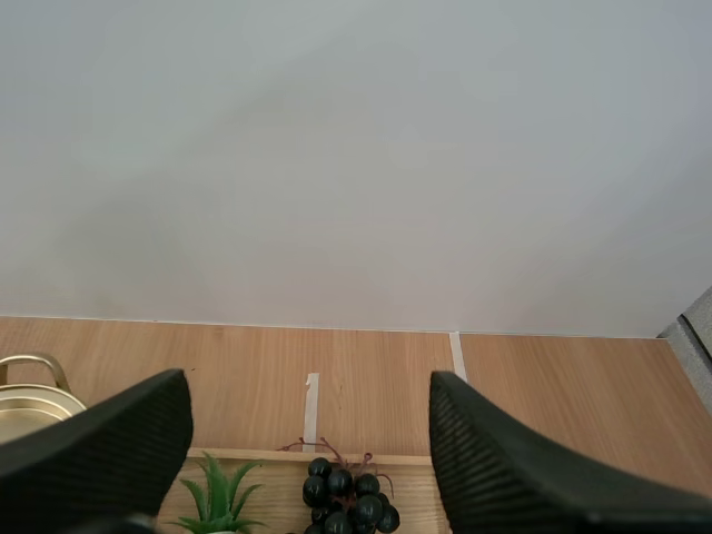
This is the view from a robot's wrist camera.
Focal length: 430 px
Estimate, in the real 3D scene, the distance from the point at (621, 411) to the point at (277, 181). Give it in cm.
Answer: 43cm
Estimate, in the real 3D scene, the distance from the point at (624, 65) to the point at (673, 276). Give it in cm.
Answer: 27cm
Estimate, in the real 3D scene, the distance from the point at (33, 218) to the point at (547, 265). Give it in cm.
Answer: 48cm
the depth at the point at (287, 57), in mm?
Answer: 274mm
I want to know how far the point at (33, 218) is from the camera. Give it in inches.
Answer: 15in
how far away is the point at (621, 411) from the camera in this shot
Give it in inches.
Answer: 18in
